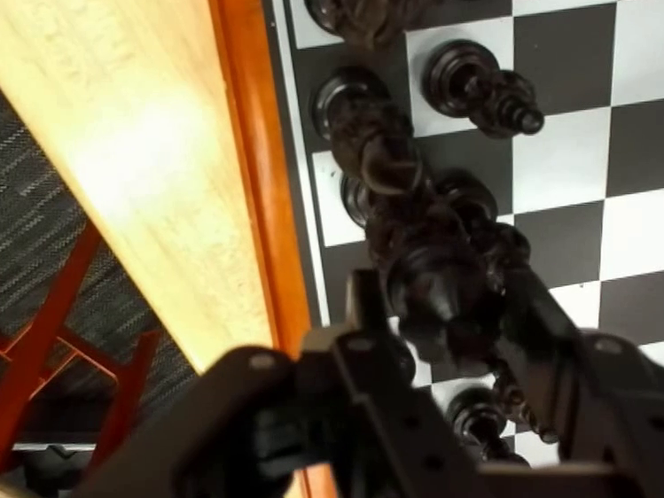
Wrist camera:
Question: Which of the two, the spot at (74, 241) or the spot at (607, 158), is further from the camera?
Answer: spot at (74, 241)

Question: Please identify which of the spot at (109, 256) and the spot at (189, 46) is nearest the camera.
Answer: spot at (189, 46)

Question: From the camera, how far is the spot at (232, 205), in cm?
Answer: 27.4

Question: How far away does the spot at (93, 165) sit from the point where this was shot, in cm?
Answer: 26.2

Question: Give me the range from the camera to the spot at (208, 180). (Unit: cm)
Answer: 26.9

